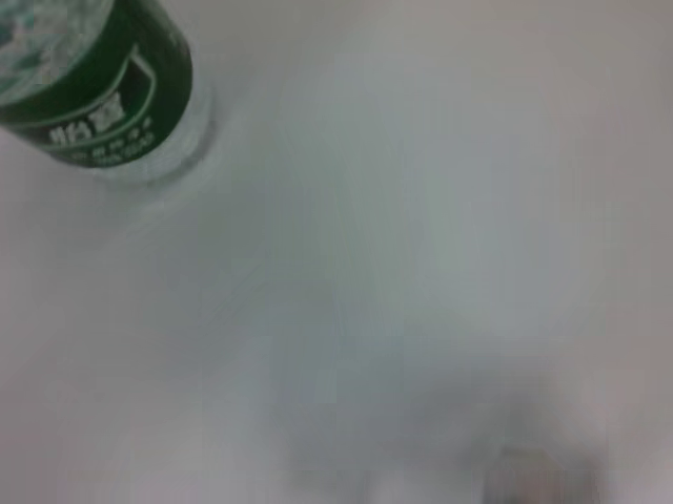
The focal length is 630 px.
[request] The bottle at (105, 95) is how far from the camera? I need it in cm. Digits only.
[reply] 16.8
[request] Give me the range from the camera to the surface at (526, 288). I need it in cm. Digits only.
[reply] 20.9
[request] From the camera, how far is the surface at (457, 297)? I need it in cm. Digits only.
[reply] 21.2
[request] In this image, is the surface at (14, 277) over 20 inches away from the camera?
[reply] No
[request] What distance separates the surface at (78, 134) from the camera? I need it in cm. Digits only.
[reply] 17.5
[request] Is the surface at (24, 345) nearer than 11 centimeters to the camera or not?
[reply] No
